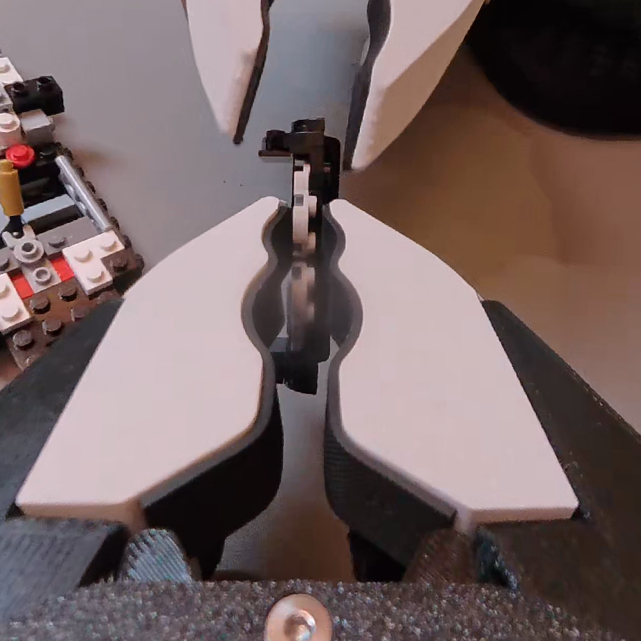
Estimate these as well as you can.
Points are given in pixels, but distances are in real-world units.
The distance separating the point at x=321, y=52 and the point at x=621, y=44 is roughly seven inches.
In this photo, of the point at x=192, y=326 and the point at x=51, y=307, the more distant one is the point at x=51, y=307.
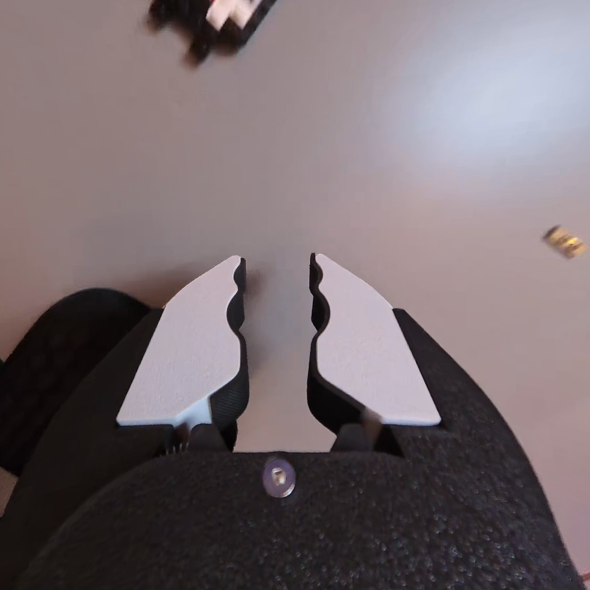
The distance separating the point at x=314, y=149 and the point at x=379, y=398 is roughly five inches.
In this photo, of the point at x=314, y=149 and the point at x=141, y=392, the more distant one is the point at x=314, y=149.
